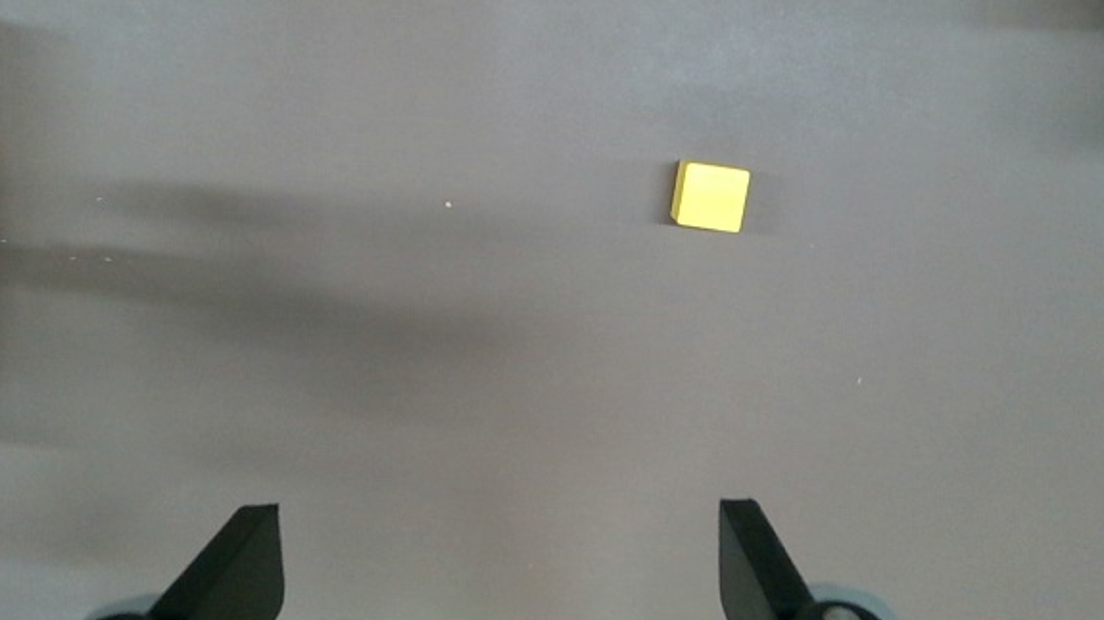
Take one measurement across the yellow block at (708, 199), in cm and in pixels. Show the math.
Physical size ≈ 5.1 cm
Endpoints: (705, 228), (714, 164)
Size in pixels = √((714 - 705)² + (228 - 164)²) = 65 px
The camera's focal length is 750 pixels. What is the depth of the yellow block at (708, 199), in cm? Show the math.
Distance = focal length · physical size / size in pixels = 750 · 5.1 / 65 = 58.8 cm
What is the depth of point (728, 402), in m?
0.66
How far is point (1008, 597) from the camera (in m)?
0.68
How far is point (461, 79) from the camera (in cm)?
62.5
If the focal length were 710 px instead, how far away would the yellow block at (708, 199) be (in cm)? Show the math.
Distance = focal length · physical size / size in pixels = 710 · 5.1 / 65 = 55.7 cm
